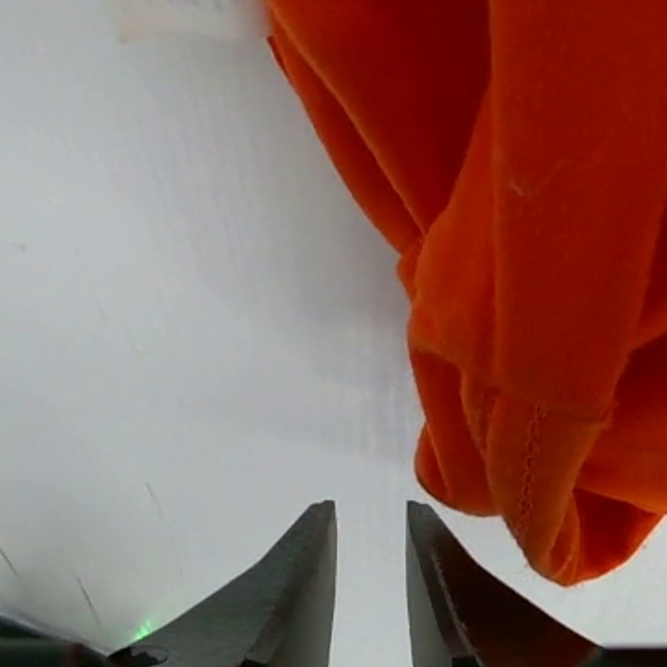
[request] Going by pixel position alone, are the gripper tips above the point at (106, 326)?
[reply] No.
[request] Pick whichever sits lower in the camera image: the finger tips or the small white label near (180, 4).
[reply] The finger tips.
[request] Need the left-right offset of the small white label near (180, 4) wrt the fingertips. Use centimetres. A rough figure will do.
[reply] Left by 3 centimetres.
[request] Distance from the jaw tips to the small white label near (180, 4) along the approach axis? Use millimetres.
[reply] ~44 millimetres.
